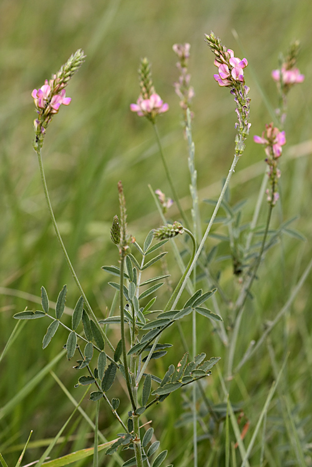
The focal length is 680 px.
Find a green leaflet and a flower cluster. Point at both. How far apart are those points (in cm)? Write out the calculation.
Green leaflet: at (61, 302), depth ≈ 35.2 cm
Flower cluster: at (234, 84), depth ≈ 32.7 cm
Offset in the image plane ≈ 13.9 cm
Depth offset = 35.2 − 32.7 = 2.5 cm
Total distance = √(offset in the image plane² + depth offset²) = √(13.9² + 2.5²) = 14.1 cm
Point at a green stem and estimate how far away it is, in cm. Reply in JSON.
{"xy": [64, 250], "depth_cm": 31.5}
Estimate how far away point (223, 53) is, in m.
0.326
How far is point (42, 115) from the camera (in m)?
0.320
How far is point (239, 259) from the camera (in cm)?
44.3
